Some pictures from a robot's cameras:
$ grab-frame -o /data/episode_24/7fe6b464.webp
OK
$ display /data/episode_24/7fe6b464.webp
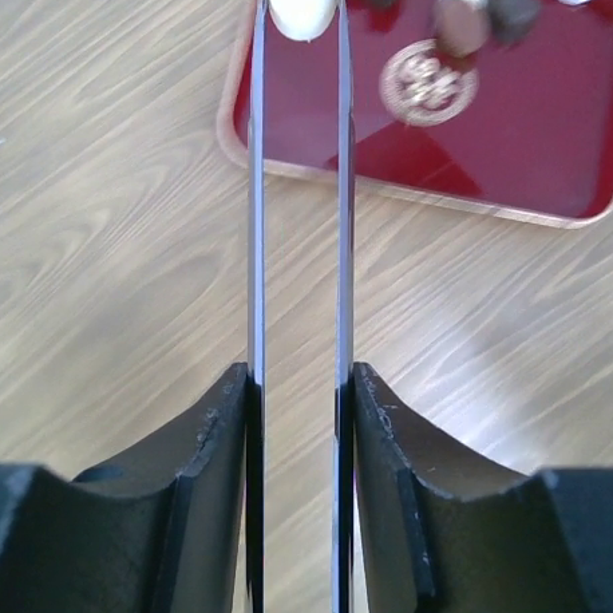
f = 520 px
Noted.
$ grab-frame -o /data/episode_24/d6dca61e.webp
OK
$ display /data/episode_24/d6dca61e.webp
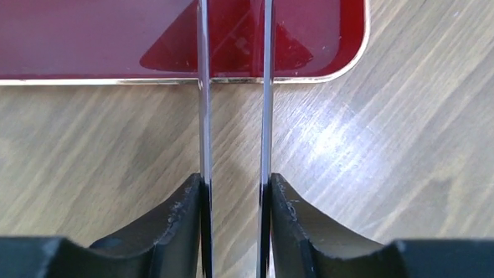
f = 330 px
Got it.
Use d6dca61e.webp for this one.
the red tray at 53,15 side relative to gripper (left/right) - Left.
